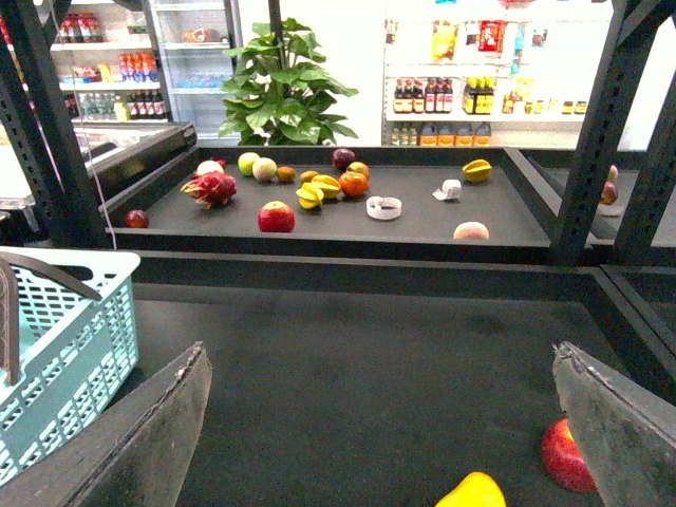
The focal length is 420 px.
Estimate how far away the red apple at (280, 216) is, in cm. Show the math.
True span ≈ 8.8 cm
Edges: (258, 216), (294, 216)
Span in the image = 294 - 258 = 36 px
Distance from the camera = focal length × true span / span in the image = 420 × 8.8 / 36 = 102.7 cm
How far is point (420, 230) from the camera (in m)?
1.08
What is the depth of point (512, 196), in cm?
123.9
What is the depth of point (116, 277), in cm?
56.3
